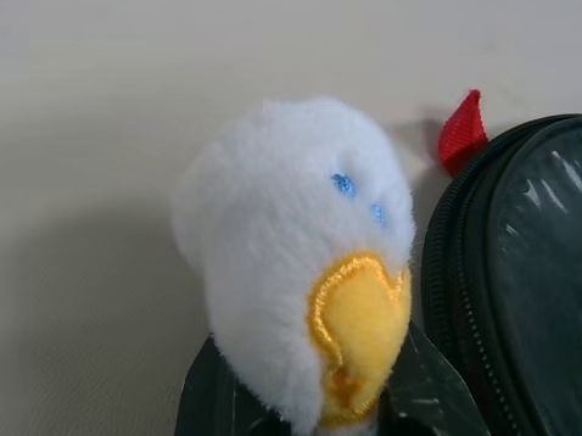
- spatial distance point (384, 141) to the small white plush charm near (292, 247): 2.9 cm
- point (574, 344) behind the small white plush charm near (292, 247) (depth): 5.8 cm
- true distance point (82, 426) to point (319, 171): 6.2 cm
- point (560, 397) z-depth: 10.8 cm
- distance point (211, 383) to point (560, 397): 8.6 cm
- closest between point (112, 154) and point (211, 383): point (211, 383)
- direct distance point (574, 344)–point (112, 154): 12.3 cm
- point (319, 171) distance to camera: 6.5 cm
